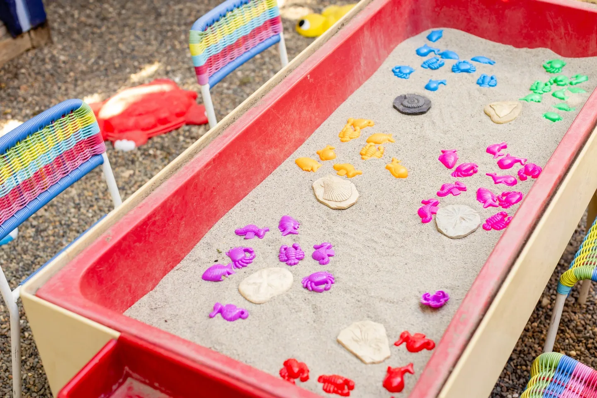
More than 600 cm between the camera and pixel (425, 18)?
no
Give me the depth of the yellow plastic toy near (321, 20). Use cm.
approx. 454.3 cm
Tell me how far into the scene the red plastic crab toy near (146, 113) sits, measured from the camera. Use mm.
approx. 3892 mm
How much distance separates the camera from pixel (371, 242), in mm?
approx. 2613 mm
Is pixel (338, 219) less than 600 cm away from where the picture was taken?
yes
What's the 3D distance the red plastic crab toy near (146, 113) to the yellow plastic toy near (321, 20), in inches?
approx. 42.6 in
